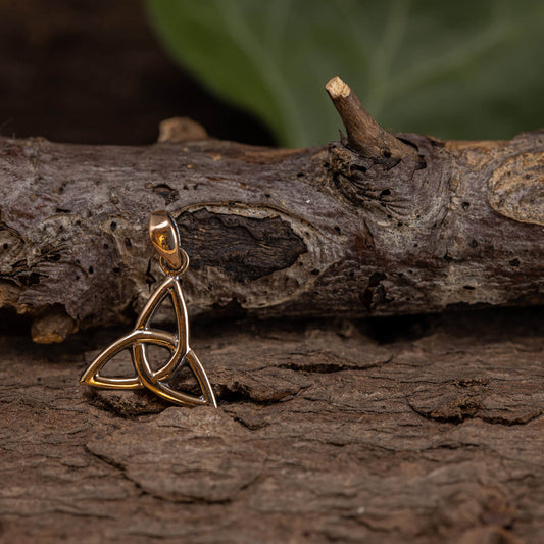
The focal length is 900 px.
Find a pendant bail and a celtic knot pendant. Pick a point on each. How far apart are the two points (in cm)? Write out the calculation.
Pendant bail: pixel (166, 240), depth: about 13.6 cm
Celtic knot pendant: pixel (155, 336), depth: about 13.9 cm
Difference in the image plane: about 1.5 cm
Depth difference = 13.9 - 13.6 = 0.3 cm
Straight-line distance = sqrt(difference in the image plane^2 + depth difference^2) = sqrt(1.5^2 + 0.3^2) = 1.5 cm
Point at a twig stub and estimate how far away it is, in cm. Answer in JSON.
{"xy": [363, 126], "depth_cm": 13.3}
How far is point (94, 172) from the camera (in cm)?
14.5
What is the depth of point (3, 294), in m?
0.14
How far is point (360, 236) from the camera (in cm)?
14.0
